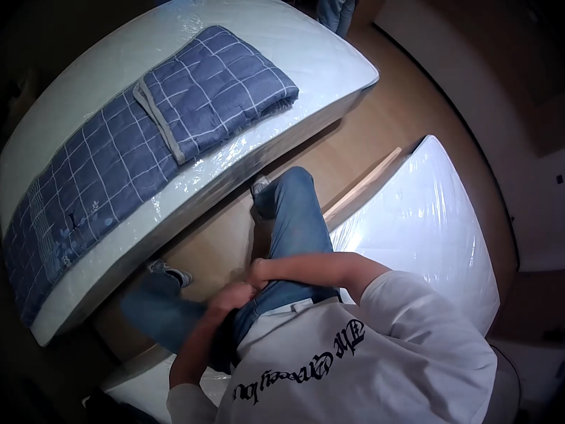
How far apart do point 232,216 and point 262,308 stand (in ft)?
2.079

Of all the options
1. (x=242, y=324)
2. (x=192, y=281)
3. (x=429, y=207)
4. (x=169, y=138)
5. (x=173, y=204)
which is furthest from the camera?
(x=192, y=281)

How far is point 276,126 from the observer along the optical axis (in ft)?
1.997

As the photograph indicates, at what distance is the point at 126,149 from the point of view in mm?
489

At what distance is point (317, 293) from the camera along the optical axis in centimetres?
44.4

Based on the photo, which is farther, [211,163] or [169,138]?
[211,163]

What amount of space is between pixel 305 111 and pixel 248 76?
0.722 ft

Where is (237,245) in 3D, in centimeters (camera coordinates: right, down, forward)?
(-20.8, 15.6, 99.5)

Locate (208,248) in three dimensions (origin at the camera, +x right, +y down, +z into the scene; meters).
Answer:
(-0.344, 0.172, 0.969)

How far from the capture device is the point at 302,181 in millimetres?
579

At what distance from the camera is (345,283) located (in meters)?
0.344

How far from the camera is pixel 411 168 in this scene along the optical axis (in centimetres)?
66.0

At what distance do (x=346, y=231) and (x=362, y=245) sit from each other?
0.065 meters

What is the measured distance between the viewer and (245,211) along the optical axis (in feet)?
3.353

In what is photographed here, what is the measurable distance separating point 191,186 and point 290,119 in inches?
13.91

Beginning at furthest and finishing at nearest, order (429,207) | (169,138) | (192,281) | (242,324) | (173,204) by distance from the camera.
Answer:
(192,281), (429,207), (173,204), (169,138), (242,324)

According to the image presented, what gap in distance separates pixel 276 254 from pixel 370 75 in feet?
2.590

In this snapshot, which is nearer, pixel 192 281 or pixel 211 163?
pixel 211 163

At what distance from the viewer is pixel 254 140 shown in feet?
1.952

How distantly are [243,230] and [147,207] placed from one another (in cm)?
53.7

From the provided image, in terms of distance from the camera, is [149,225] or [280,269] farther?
[149,225]

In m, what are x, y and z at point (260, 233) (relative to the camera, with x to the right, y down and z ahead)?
(-0.103, 0.100, 1.021)

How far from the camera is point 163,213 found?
1.714 feet
